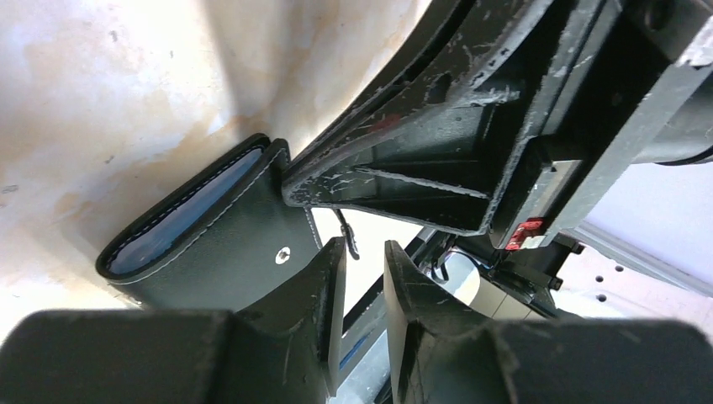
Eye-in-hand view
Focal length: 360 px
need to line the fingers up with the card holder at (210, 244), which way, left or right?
Left
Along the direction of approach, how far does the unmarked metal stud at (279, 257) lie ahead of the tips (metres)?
Roughly 0.008 m
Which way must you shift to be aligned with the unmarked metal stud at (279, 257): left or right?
Left
